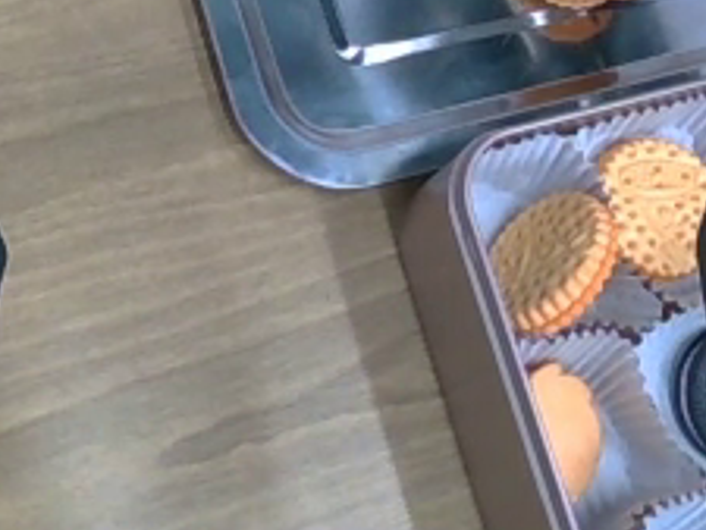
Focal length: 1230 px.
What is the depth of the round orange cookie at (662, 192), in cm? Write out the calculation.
True size ≈ 4.6 cm
Opposite edges: (646, 138), (686, 274)
Apparent size = √((686 − 646)² + (274 − 138)²) = 142 px
Depth = focal length × true size / apparent size = 1230 × 4.6 / 142 = 39.8 cm
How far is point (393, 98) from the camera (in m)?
0.41
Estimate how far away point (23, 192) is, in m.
0.37
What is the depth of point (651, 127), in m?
0.41
